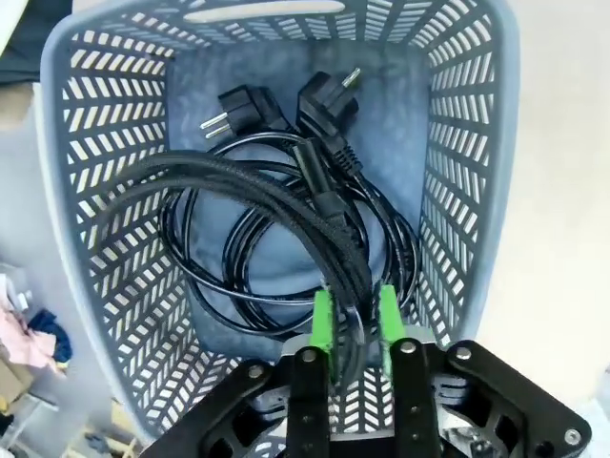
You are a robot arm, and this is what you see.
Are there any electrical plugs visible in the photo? Yes, there are.
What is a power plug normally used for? It is normally used to connect an electrical device to a mains socket.
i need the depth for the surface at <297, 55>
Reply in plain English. The z-distance from the camera to the surface at <297, 55> is 22.5 cm.
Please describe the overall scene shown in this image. A robotic gripper with bright green fingertips is positioned over a grey-blue plastic basket with slotted sides. Black cables, some with power plugs, lie in the basket, and a bundle of dark cord is between the gripper's fingers. A pale surface is visible to the right, and assorted blurred items appear to the left.
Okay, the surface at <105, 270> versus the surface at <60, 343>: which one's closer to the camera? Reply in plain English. Comparing the surface at <105, 270> and the surface at <60, 343>, the smaller distance from the camera belongs to the surface at <105, 270>.
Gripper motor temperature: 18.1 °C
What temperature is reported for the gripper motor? The reported gripper motor temperature is 18.1 °C.
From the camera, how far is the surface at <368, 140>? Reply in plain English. From where the picture was taken, the surface at <368, 140> is about 24.1 cm away.
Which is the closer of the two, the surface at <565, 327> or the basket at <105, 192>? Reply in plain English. For the surface at <565, 327> versus the basket at <105, 192>, closer to the camera is the basket at <105, 192>.
